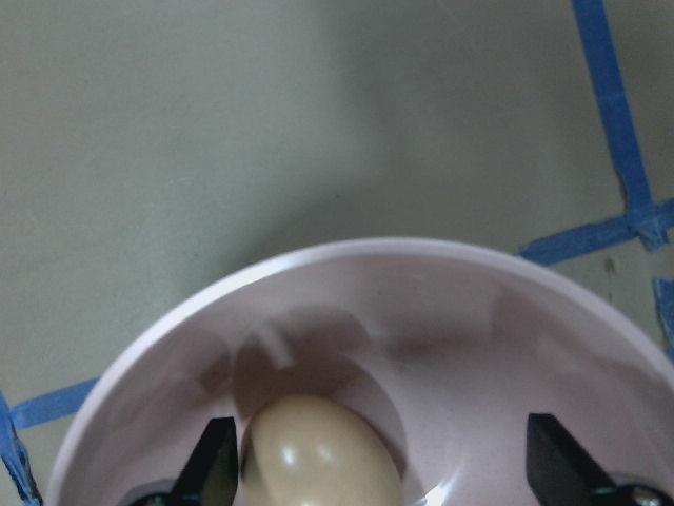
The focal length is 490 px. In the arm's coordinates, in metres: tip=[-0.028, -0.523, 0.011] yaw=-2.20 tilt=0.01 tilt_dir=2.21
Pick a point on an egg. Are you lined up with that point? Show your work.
Egg: at (322, 452)
Going straight down, the gripper lands at: (377, 429)
Gap right in the picture ≈ -0.017 m
Gap up in the picture ≈ 0.003 m
Picture right, in the arm's axes = (cos(yaw), sin(yaw)) = (cos(-2.20), sin(-2.20)) = (-0.589, -0.808)
Picture up, in the arm's axes = (-sin(yaw), cos(yaw)) = (0.808, -0.589)
Move = gap right × picture right + gap up × picture up = -0.017 × (-0.589, -0.808) + 0.003 × (0.808, -0.589) = (0.012, 0.012) m
Goal = tip + move = (-0.028, -0.523) + (0.012, 0.012) = (-0.016, -0.511) m
Distance to move = √(0.012² + 0.012²) = 0.017 m
Lined up (within 0.02 m)? 0.017 < 0.02, so yes
